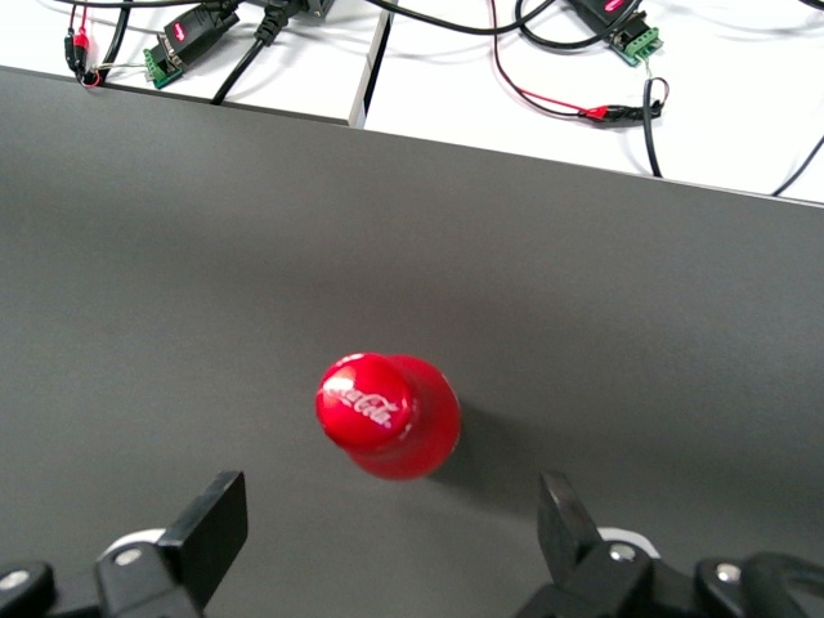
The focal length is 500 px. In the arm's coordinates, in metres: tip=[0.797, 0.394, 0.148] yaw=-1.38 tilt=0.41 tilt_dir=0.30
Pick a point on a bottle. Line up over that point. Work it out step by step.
Bottle: pixel (385, 415)
Spot straight below the gripper: (396, 475)
Gap right in the image ≈ 0.003 m
Gap up in the image ≈ 0.019 m
Image right, in the arm's axes = (cos(yaw), sin(yaw)) = (cos(-1.38), sin(-1.38)) = (0.190, -0.982)
Image up, in the arm's axes = (-sin(yaw), cos(yaw)) = (0.982, 0.190)
Move = gap right × image right + gap up × image up = 0.003 × (0.190, -0.982) + 0.019 × (0.982, 0.190) = (0.019, 0.001) m
New position = tip + move = (0.797, 0.394) + (0.019, 0.001) = (0.816, 0.395) m
Distance to move = √(0.019² + 0.001²) = 0.019 m
Lined up to begin with (within 0.02 m)? 0.019 < 0.02, so yes
